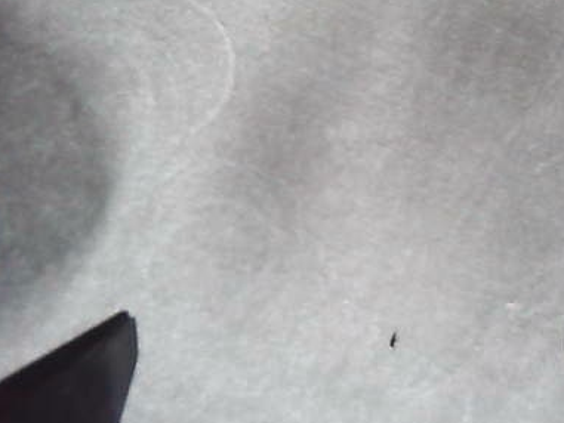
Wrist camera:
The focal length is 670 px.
estimated depth of pixel (324, 104) = 9.5 inches
pixel (99, 348) depth value = 4.4 inches
measured distance pixel (324, 104) to pixel (98, 124) = 3.1 inches
pixel (98, 124) camera depth = 9.1 inches
pixel (181, 207) z distance from camera = 9.3 inches
farther from lens, pixel (385, 12) or pixel (67, 363) = Pixel (385, 12)
pixel (279, 232) depth estimate = 9.5 inches
real distance pixel (279, 232) to pixel (67, 363) = 5.5 inches
